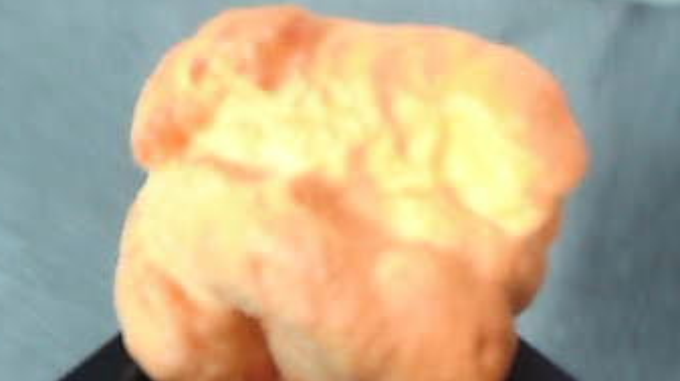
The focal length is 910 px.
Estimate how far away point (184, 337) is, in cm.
9.1
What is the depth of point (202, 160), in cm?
9.4
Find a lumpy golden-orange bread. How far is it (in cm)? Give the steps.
Position in the image: (342, 224)
Opposite edges: (116, 295), (513, 340)
Apparent span = √((513 - 116)² + (340 - 295)²) = 400 px
Physical span ≈ 4.1 cm
Distance from the camera = focal length · physical span / apparent span = 910 · 4.1 / 400 = 9.3 cm
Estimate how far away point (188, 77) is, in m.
0.10
